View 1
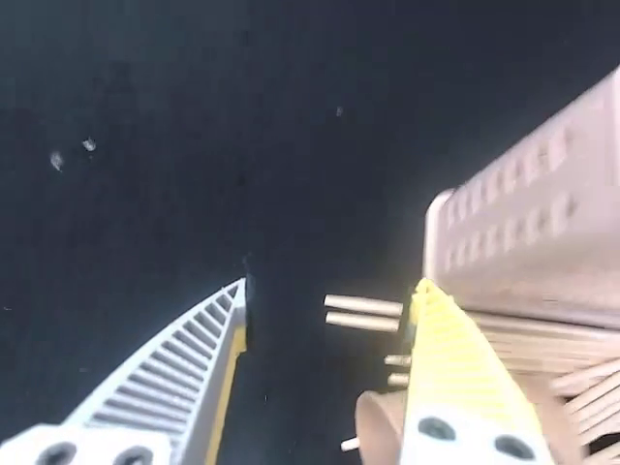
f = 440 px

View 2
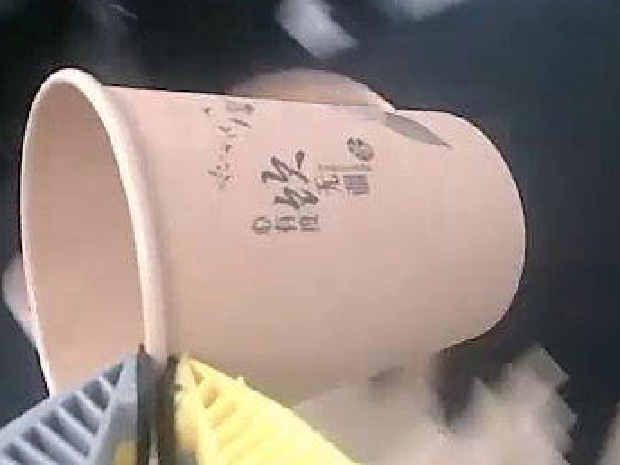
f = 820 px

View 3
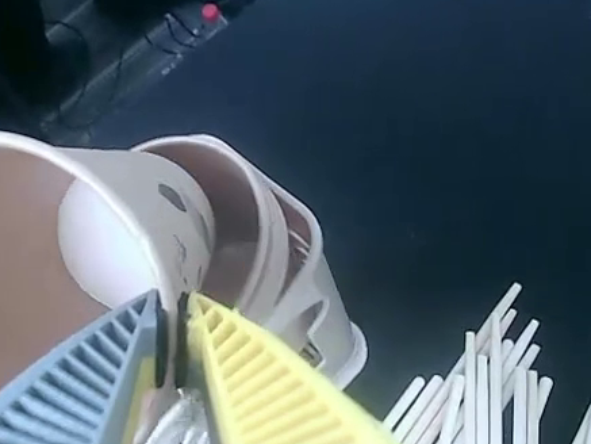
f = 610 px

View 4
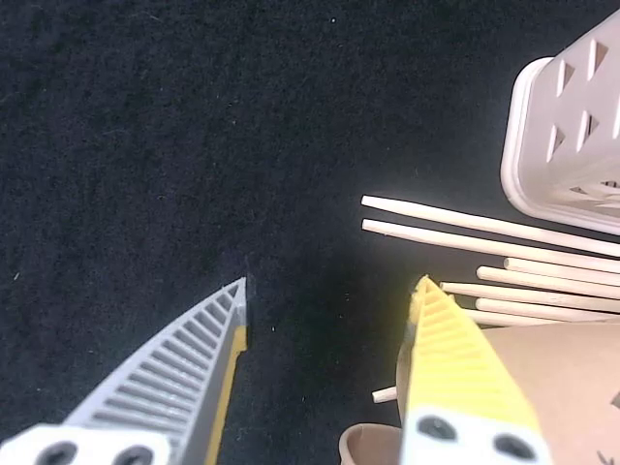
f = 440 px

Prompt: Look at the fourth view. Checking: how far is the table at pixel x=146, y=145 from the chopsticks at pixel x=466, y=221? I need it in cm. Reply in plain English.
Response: 13.7 cm

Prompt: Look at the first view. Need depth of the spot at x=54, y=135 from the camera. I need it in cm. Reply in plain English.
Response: The depth is 27.8 cm.

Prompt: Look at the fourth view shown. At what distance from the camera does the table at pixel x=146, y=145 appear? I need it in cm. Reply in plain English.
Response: About 18.0 cm from the camera.

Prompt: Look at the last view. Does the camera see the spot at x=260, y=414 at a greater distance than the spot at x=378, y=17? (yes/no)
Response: No

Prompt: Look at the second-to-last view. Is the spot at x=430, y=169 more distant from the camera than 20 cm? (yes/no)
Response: Yes

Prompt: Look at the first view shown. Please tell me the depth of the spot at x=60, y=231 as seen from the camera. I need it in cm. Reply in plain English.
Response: 26.1 cm, roughly.

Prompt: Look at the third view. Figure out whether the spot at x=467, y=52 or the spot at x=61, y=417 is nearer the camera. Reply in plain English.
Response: the spot at x=61, y=417

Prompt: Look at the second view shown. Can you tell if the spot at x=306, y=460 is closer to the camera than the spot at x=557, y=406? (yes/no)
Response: Yes

